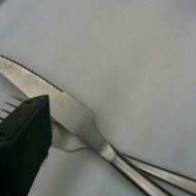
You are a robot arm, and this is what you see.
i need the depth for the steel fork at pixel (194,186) Looks like 161 mm.
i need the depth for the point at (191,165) Looks like 166 mm.
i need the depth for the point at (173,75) Looks like 181 mm.
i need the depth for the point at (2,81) Looks like 170 mm.
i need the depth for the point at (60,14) Looks like 186 mm.
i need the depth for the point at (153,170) Looks like 161 mm.
